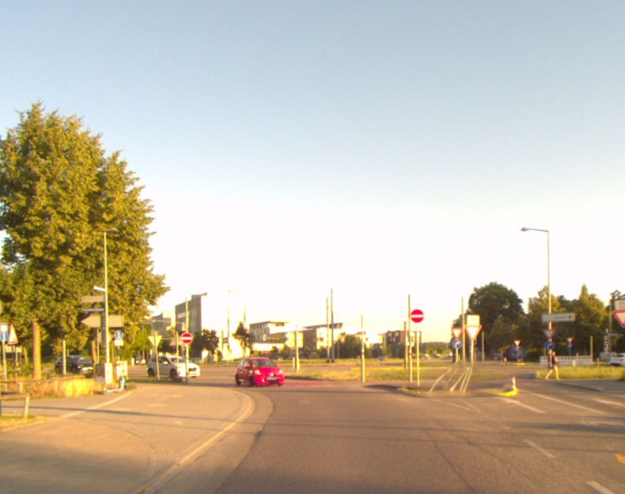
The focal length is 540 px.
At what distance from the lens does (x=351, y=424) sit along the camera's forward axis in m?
12.1

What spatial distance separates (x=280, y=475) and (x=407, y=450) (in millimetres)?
2568

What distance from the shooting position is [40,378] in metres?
24.0

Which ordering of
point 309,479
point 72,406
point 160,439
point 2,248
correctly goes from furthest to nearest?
point 2,248
point 72,406
point 160,439
point 309,479

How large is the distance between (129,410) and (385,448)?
9466 millimetres

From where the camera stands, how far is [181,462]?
8114 mm

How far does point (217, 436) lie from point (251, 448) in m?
1.63

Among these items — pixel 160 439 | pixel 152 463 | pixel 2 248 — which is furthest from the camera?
pixel 2 248

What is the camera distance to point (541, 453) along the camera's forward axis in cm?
797

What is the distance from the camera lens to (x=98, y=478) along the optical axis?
23.0ft

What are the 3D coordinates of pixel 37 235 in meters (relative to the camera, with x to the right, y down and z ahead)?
(-11.52, -0.27, 24.09)

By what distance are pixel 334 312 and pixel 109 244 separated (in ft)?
131

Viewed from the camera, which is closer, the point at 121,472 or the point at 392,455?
the point at 121,472

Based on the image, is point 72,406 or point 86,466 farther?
point 72,406

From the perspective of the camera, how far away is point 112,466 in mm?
7680

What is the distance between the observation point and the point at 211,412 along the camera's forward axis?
1488cm

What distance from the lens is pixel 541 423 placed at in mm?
11464

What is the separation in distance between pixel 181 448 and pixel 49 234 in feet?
53.5

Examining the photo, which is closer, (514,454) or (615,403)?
(514,454)

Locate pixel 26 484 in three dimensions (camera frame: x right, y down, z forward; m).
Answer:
(-3.63, 3.00, 6.59)

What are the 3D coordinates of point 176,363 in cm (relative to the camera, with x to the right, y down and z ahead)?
(-922, 795, 3662)

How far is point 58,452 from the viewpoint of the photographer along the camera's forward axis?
28.6 ft

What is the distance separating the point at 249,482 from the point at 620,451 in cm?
588
